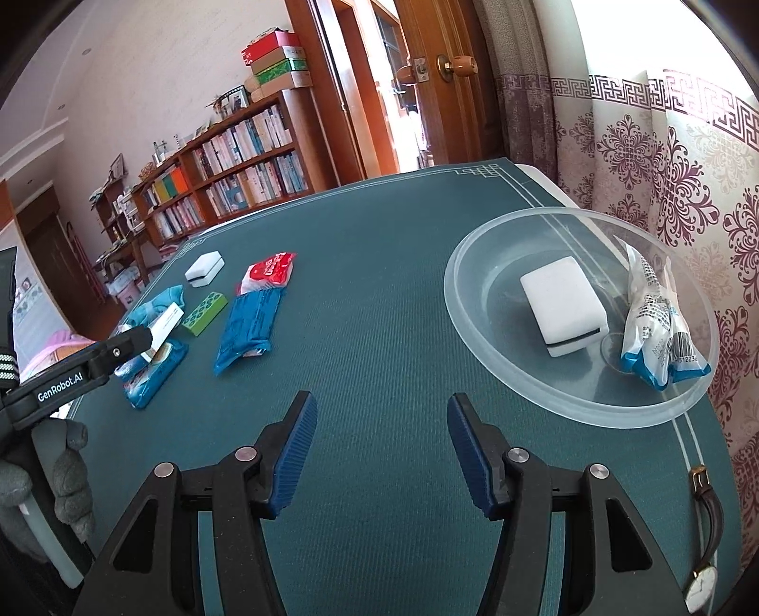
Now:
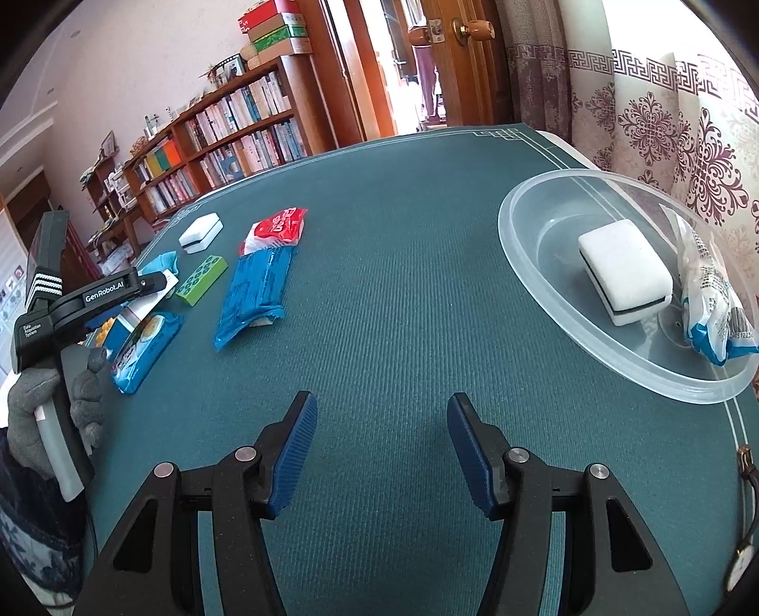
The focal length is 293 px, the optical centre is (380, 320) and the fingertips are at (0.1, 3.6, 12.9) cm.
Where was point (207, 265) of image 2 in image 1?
[209, 300]
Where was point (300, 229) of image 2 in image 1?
[289, 272]
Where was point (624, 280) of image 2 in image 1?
[558, 315]
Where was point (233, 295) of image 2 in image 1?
[230, 329]
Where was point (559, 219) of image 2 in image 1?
[516, 257]
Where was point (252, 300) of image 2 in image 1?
[245, 335]
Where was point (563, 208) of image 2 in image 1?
[521, 246]
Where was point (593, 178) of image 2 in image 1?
[553, 214]
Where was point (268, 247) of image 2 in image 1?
[260, 289]
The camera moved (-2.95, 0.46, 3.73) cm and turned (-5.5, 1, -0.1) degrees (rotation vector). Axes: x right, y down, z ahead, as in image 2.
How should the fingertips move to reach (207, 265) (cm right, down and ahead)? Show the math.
Match in image 1: (209, 300)
Lens distortion: too large to triangulate
Depth ≈ 26.8 cm
Right of the camera ≈ -18.5 cm
Down from the camera ≈ -6.0 cm
Offset = (right, down, depth) - fingertips = (-18.5, -6.0, 26.8) - (0.1, 3.6, 12.9) = (-18.6, -9.6, 13.9) cm
Between the fingers? no
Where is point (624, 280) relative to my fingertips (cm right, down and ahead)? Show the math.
Match in image 1: (558, 315)
Lens distortion: too large to triangulate
Depth ≈ 11.7 cm
Right of the camera ≈ 13.4 cm
Down from the camera ≈ -2.2 cm
Offset = (right, down, depth) - fingertips = (13.4, -2.2, 11.7) - (0.1, 3.6, 12.9) = (13.3, -5.8, -1.2) cm
Between the fingers? no
